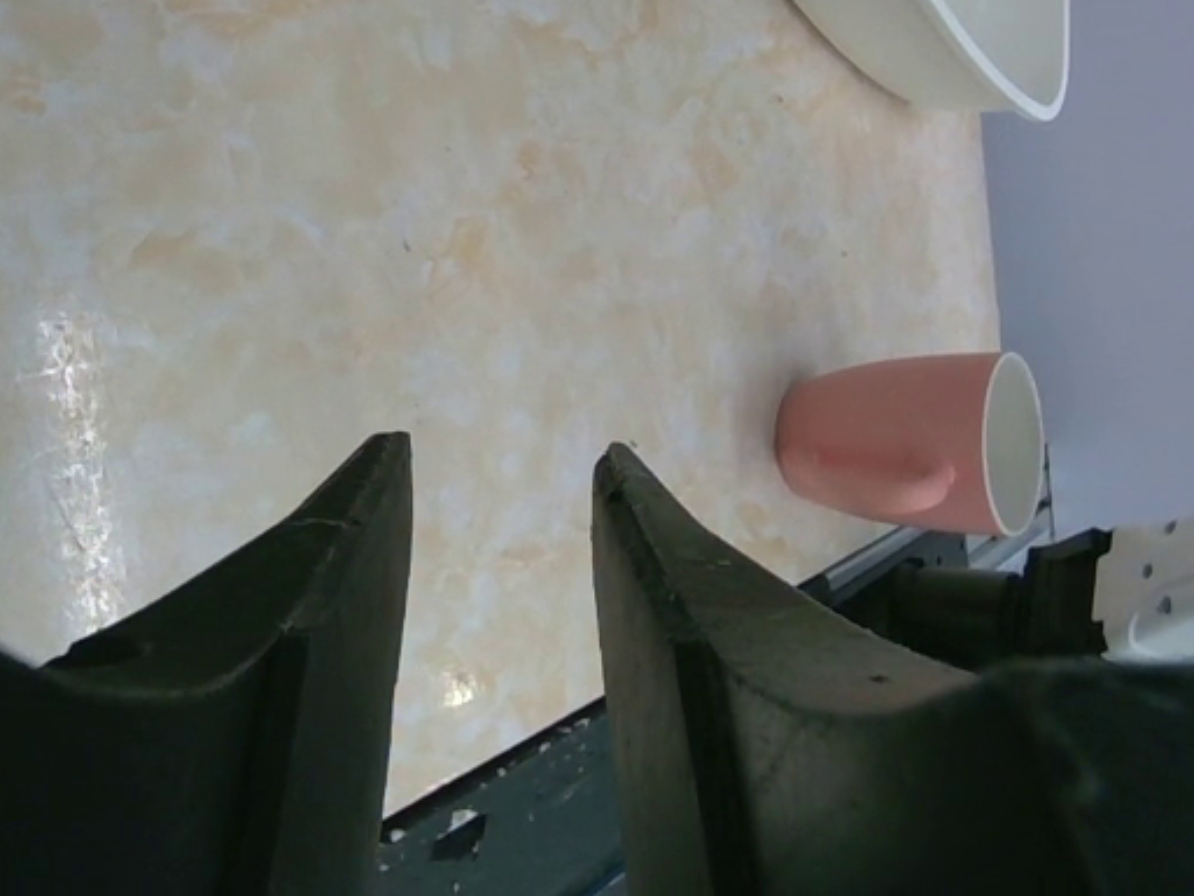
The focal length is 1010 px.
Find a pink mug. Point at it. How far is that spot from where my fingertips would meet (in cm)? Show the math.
Where the fingertips would meet: pixel (494, 467), depth ≈ 14.9 cm
Pink mug: pixel (908, 435), depth ≈ 43.6 cm
Ahead = object depth - fingertip depth = 43.6 - 14.9 = 28.7 cm
Right of the fingertips ≈ 17.9 cm
Down from the fingertips ≈ 2.4 cm
Total distance = √(ahead² + right² + down²) = √(28.7² + 17.9² + 2.4²) = 33.9 cm
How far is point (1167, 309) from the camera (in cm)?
73.8
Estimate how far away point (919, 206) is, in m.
0.649
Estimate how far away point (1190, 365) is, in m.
0.733
